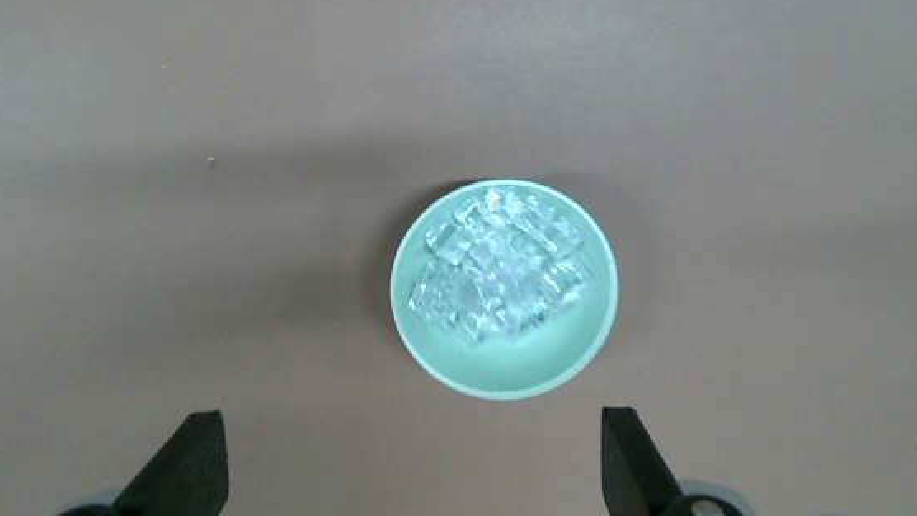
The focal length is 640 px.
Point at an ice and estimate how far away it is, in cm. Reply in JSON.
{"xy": [505, 269], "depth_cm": 39.7}
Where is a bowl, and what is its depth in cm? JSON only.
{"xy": [538, 368], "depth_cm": 39.5}
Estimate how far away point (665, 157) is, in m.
0.415
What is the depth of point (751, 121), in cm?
41.2
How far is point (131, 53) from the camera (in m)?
0.407
